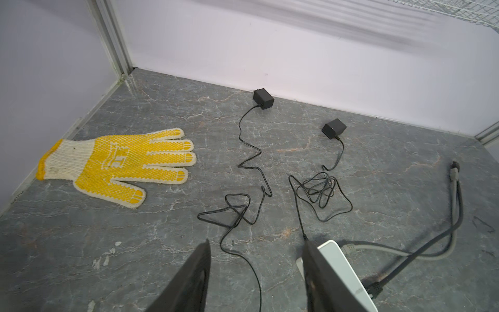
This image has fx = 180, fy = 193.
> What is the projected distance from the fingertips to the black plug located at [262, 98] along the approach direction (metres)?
I'd say 0.413 m.
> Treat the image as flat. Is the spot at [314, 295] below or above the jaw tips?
In the image, the spot at [314, 295] is below the jaw tips.
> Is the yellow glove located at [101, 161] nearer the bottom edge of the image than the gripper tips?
No.
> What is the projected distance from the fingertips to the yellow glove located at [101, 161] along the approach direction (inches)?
8.2 in in the pointing direction.
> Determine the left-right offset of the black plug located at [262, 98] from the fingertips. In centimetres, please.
Should be 3.2 cm to the right.
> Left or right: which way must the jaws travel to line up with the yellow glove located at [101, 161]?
For the yellow glove located at [101, 161], it's left.
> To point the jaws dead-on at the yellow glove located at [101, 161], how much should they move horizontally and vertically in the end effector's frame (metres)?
Shift 0.260 m to the left and 0.061 m down.
